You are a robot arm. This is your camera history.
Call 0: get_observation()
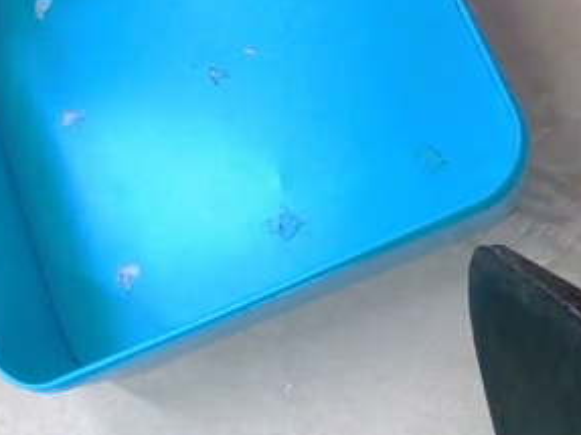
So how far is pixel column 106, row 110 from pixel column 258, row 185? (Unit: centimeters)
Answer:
7
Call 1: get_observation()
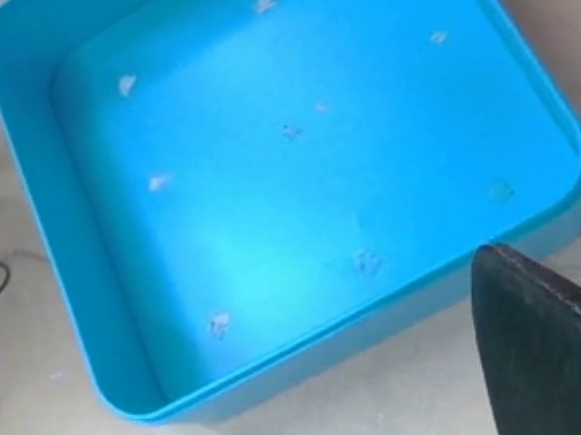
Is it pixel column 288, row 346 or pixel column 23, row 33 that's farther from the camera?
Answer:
pixel column 23, row 33
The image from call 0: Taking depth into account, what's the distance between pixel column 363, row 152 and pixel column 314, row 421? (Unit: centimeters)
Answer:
10
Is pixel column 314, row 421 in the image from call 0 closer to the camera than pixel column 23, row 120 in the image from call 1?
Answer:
yep
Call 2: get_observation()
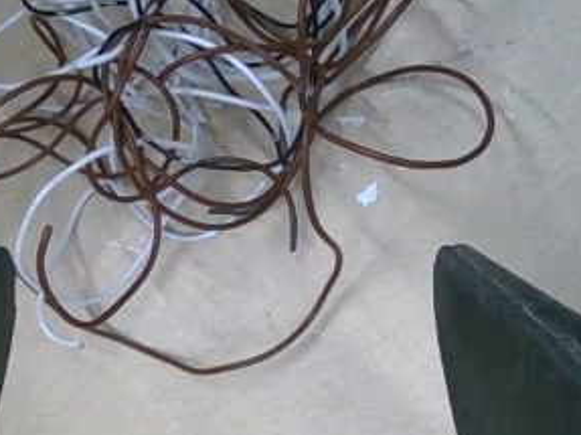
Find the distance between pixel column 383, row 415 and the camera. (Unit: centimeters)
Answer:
25
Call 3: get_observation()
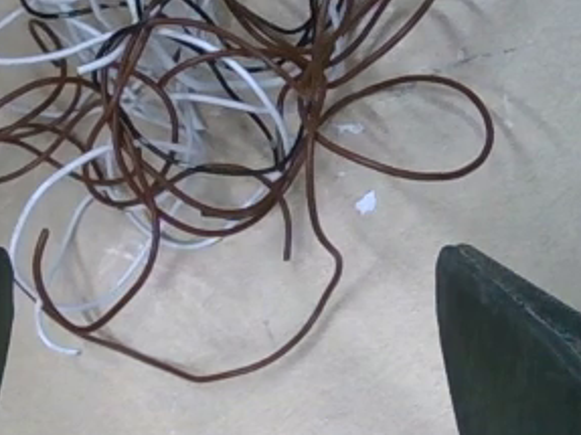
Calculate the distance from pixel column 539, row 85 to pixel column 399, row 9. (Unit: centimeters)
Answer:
4
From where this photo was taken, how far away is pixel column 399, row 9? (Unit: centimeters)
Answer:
25
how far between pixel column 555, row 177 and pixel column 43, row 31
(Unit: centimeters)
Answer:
17
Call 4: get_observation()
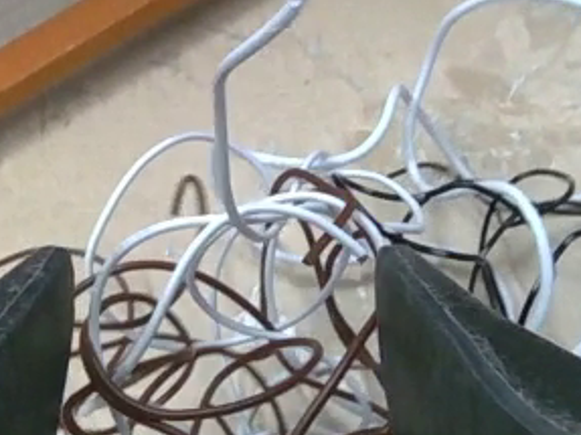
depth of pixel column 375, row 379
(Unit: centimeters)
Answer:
23
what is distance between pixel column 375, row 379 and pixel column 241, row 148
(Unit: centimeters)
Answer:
8
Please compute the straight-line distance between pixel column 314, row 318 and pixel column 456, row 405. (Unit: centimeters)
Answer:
15
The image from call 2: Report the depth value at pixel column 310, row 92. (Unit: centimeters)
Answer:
25
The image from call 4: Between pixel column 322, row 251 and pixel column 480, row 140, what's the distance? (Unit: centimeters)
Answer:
6
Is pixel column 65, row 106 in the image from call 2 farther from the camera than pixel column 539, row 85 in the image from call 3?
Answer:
yep
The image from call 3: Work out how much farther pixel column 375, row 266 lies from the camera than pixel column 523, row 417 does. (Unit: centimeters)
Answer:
14
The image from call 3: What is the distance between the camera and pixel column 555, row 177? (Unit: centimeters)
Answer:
24
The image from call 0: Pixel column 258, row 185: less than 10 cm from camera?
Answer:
nope
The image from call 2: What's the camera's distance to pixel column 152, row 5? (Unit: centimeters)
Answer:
26
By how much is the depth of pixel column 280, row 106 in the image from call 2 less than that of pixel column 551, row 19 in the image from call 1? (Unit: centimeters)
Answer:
8
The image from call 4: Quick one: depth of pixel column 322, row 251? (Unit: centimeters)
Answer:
25
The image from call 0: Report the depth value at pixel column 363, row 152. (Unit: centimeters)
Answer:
31
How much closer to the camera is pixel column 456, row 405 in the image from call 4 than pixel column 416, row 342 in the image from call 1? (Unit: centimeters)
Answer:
23
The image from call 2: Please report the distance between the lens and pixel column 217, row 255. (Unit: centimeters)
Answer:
27
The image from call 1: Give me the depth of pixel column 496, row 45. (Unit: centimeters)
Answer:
34
